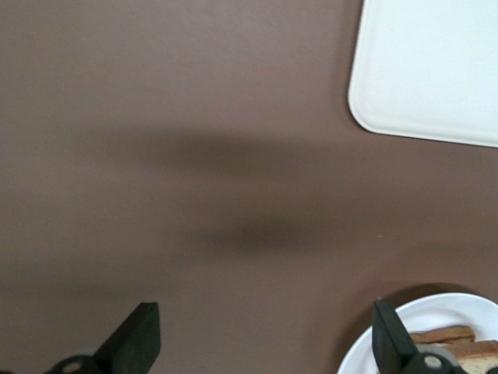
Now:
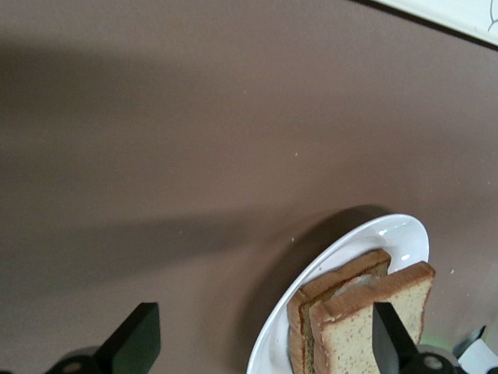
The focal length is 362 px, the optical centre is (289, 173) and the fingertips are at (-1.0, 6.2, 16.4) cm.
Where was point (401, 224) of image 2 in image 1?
[483, 306]
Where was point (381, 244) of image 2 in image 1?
[468, 322]
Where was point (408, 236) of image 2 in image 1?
[492, 319]
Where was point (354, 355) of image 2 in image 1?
out of view
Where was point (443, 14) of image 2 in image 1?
out of view
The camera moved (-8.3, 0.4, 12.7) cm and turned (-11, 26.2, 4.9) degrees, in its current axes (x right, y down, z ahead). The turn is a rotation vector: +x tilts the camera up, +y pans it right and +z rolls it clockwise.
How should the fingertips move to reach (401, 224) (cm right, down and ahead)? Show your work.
In image 1: (483, 306)
Lens distortion: small
With the camera's turn undone = (483, 306) rotated by (11, -26.2, -4.9) degrees = (303, 212)
Disparity in x = 303 − 401 = -98 px
Pixels from centre = 303 − 289 = 14 px
Depth = (focal length × move right − pixels from centre × move ahead) / disparity = (362 × (-8.3) − 14 × 12.7) / (-98) = (-3004.6 − 177.8) / (-98) = -3182.4 / (-98) = 32.5 cm
Right of the camera = (x − centre x) × depth / focal length = (401 − 289) × 32.5 / 362 = 10.1 cm
Down from the camera = (y − centre y) × depth / focal length = (224 − 173) × 32.5 / 362 = 4.6 cm
Offset = (right, down, depth) − fingertips = (10.1, 4.6, 32.5) − (-1.0, 6.2, 16.4) = (11.1, -1.6, 16.1) cm
If I closed now, would that point be between the fingertips? no
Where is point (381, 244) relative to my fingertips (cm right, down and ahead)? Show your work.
In image 1: (468, 322)
Lens distortion: small
With the camera's turn undone = (468, 322) rotated by (11, -26.2, -4.9) degrees = (293, 227)
Disparity in x = 293 − 381 = -88 px
Pixels from centre = 293 − 289 = 4 px
Depth = (focal length × move right − pixels from centre × move ahead) / disparity = (362 × (-8.3) − 4 × 12.7) / (-88) = (-3004.6 − 50.8) / (-88) = -3055.4 / (-88) = 34.7 cm
Right of the camera = (x − centre x) × depth / focal length = (381 − 289) × 34.7 / 362 = 8.8 cm
Down from the camera = (y − centre y) × depth / focal length = (244 − 173) × 34.7 / 362 = 6.8 cm
Offset = (right, down, depth) − fingertips = (8.8, 6.8, 34.7) − (-1.0, 6.2, 16.4) = (9.8, 0.6, 18.3) cm
If I closed now, would that point be between the fingertips? no
